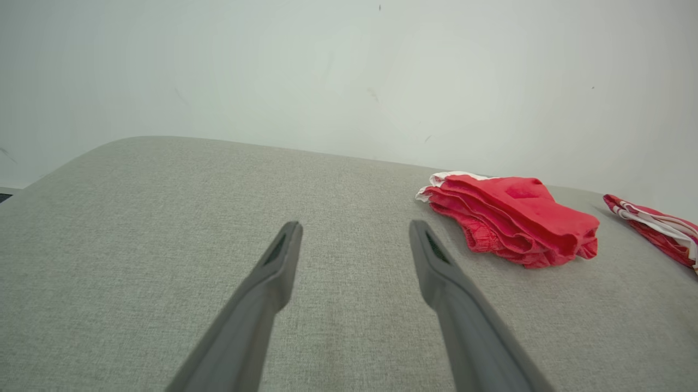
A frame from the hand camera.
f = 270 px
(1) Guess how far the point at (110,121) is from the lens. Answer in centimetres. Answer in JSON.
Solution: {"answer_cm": 61.2}
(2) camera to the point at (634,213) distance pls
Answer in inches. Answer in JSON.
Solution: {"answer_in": 15.6}
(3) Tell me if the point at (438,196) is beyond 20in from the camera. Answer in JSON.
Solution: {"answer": false}
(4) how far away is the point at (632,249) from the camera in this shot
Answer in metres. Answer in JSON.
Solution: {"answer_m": 0.346}
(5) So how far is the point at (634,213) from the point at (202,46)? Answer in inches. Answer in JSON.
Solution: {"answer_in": 32.8}
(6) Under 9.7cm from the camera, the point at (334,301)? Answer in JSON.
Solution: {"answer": false}
